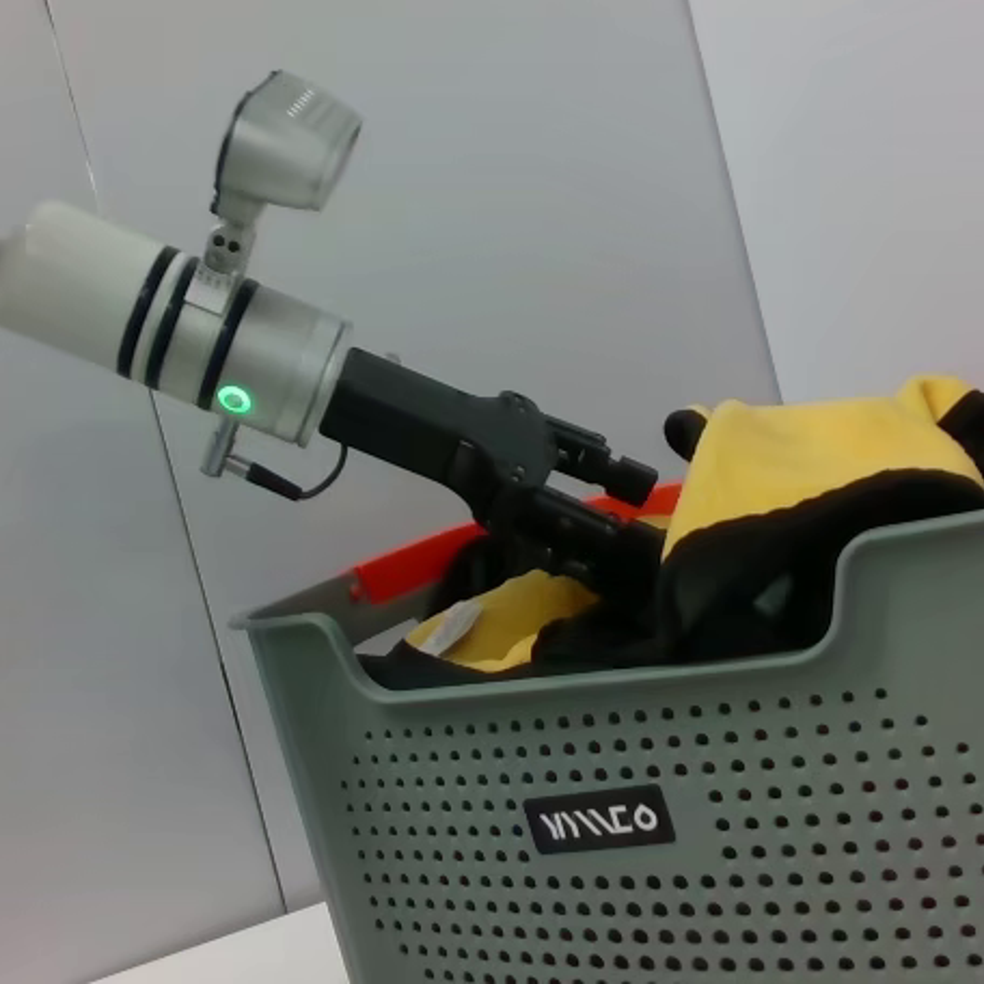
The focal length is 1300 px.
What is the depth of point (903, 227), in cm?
70.5
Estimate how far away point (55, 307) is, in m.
0.517
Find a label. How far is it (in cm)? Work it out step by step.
Position in the image: (600, 821)
Edge pixels: (595, 793), (602, 849)
Apparent span = sqrt((602 - 595)^2 + (849 - 793)^2) = 56 px
Actual span ≈ 2.1 cm
Depth = focal length * actual span / apparent span = 1300 * 2.1 / 56 = 48.8 cm
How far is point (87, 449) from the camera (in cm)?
74.7
